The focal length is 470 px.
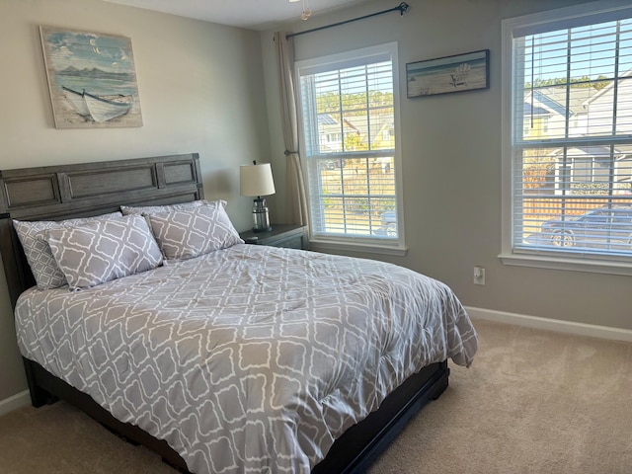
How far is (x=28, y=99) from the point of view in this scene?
109 inches

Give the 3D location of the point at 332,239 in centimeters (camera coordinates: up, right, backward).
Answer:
(-2, 15, -425)

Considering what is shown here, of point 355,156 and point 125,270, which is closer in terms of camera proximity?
point 125,270

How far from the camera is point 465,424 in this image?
7.54 feet

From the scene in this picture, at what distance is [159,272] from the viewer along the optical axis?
276 cm

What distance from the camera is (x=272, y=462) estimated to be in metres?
1.47

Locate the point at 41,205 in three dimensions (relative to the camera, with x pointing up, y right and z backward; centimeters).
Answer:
(18, -161, -276)

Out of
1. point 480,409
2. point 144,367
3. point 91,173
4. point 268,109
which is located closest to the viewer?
point 144,367

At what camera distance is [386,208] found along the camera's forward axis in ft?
12.7

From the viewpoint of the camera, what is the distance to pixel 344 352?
1.79 metres

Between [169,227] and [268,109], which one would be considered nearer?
[169,227]

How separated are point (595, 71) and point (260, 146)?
104 inches

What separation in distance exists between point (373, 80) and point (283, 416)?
2.92m

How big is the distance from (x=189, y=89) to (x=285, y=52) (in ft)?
2.98

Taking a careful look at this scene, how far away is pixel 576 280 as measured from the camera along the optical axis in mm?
3115

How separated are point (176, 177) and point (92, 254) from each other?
1.11 m

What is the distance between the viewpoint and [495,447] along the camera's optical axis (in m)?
2.11

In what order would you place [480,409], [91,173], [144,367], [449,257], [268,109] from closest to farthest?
[144,367] < [480,409] < [91,173] < [449,257] < [268,109]

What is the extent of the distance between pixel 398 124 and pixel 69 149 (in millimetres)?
2311

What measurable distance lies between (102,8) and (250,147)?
155cm

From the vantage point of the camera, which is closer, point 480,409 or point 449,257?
point 480,409

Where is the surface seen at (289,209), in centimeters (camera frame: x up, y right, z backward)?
(25, -24, -429)

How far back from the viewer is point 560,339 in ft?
10.2
